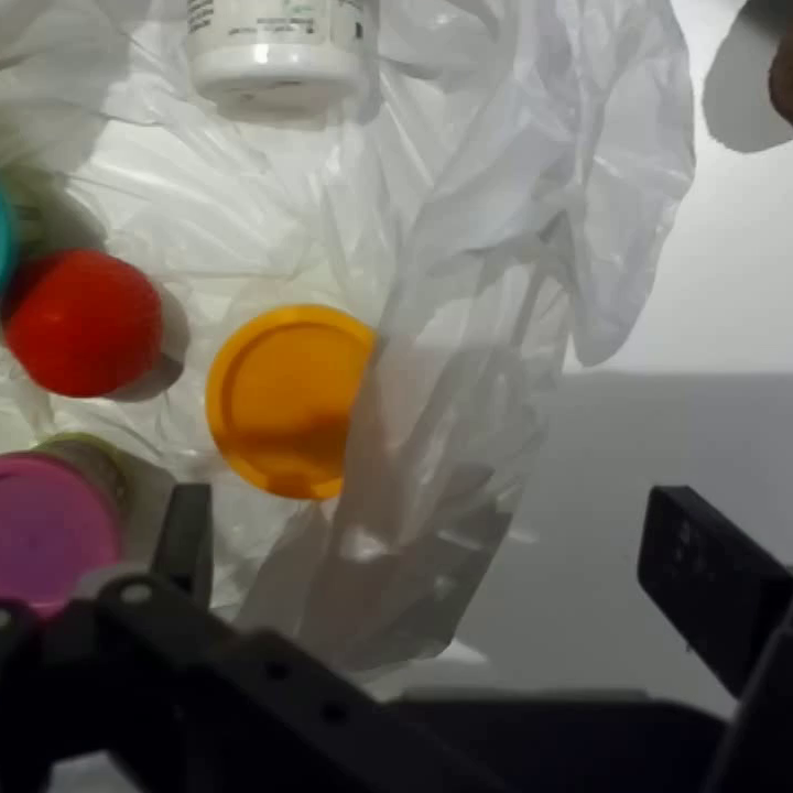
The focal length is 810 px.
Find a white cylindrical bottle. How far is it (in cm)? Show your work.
Pixel: (272, 47)
Endpoints: (188, 55), (362, 55)
Apparent size = 362 - 188 = 174 px
Real size ≈ 4.6 cm
Distance from the camera = focal length * real size / apparent size = 810 * 4.6 / 174 = 21.4 cm
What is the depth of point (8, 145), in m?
0.244
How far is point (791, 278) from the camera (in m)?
0.251
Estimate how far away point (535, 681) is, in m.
0.279
